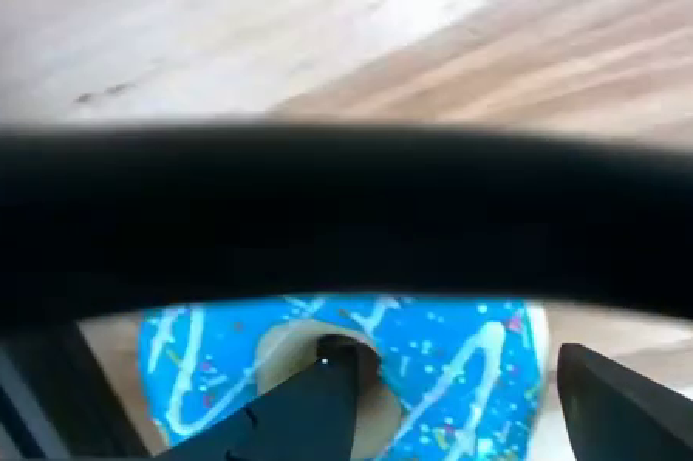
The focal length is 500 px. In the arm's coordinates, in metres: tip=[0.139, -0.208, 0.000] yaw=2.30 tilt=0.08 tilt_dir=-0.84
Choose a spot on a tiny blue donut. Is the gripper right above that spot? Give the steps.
Tiny blue donut: pixel (460, 345)
Where the gripper would land: (463, 370)
Gap right in the picture ≈ -0.001 m
Gap up in the picture ≈ 0.012 m
Picture right, in the arm's axes = (cos(yaw), sin(yaw)) = (cos(2.30), sin(2.30)) = (-0.666, 0.746)
Picture up, in the arm's axes = (-sin(yaw), cos(yaw)) = (-0.746, -0.666)
Move = gap right · picture right + gap up · picture up = -0.001 · (-0.666, 0.746) + 0.012 · (-0.746, -0.666) = (-0.008, -0.009) m
Target = tip + move = (0.139, -0.208) + (-0.008, -0.009) = (0.131, -0.217) m
Distance to move = √((-0.008)² + (-0.009)²) = 0.012 m
Lined up (within 0.02 m)? 0.012 < 0.02, so yes
